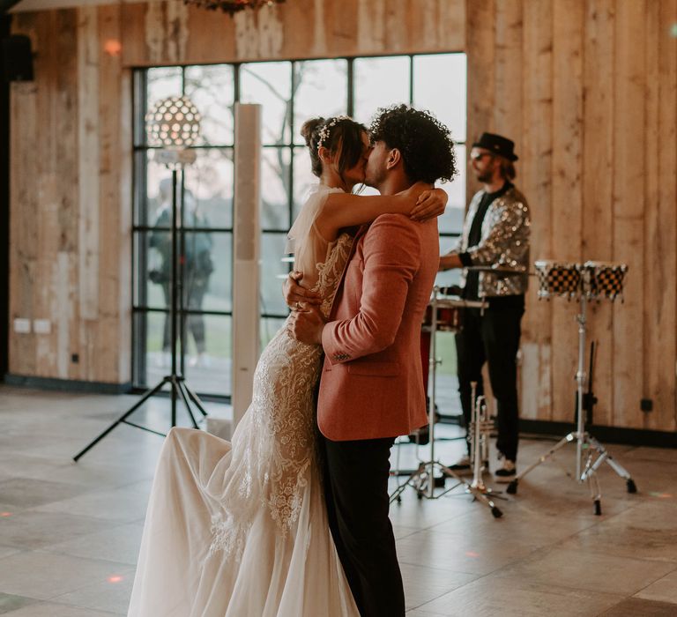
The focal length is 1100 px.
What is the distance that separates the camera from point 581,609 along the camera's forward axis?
387cm

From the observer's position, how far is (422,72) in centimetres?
789

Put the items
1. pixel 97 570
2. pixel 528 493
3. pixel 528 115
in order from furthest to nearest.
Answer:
1. pixel 528 115
2. pixel 528 493
3. pixel 97 570

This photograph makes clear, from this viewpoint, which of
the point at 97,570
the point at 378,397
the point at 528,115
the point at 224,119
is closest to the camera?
the point at 378,397

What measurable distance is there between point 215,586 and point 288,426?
0.48 meters

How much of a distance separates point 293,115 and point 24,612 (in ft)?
17.4

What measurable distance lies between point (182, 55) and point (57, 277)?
217 cm

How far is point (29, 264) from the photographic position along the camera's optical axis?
31.1 feet

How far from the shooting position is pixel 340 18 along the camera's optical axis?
26.3 ft

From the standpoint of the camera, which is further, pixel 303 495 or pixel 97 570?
pixel 97 570

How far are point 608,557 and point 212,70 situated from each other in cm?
547

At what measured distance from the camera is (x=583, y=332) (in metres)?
5.68

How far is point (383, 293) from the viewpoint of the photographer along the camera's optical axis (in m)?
2.64

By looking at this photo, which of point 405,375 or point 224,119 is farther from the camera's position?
point 224,119

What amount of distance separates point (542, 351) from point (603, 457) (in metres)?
1.86

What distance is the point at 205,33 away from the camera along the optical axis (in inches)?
337

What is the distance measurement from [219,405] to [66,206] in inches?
86.4

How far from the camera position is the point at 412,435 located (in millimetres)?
6551

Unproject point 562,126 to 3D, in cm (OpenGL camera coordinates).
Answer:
(147, 120, -724)

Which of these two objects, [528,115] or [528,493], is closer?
[528,493]

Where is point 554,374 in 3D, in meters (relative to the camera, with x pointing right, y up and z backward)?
(1.43, -0.44, -7.34)

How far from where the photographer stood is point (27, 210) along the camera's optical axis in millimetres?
9453

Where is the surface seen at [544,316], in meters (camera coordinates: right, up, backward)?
(1.37, -0.06, -7.36)
